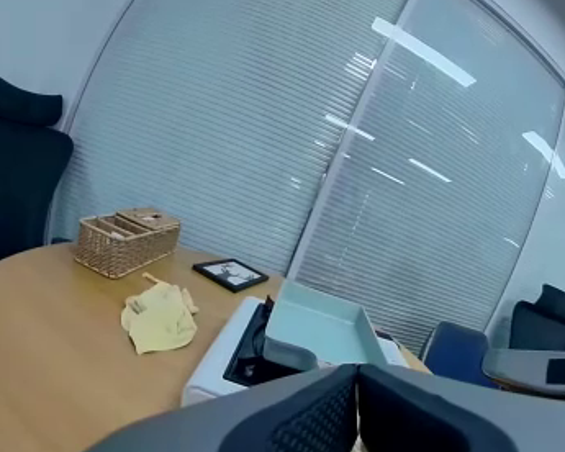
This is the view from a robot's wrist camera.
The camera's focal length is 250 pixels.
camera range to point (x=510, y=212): 844 mm
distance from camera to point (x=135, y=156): 925 mm
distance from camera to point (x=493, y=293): 894 mm
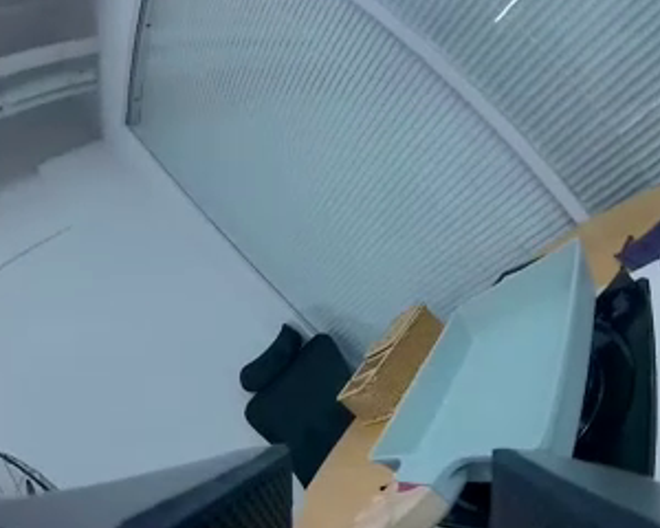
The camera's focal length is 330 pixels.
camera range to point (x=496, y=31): 542 mm
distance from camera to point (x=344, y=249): 1098 mm
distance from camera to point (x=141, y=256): 1549 mm
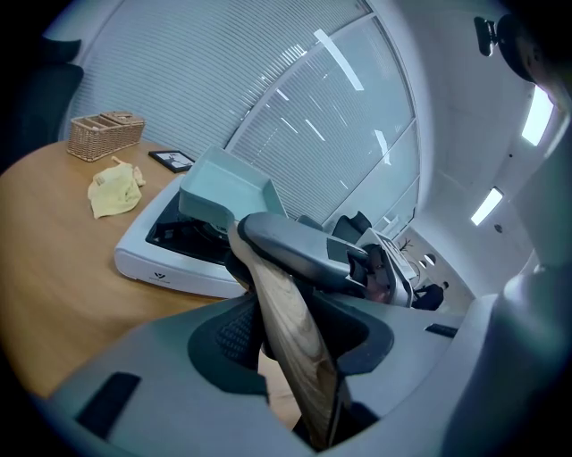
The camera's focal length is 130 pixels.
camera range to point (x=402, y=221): 2091 mm
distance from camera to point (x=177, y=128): 464 mm
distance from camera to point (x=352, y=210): 1349 mm
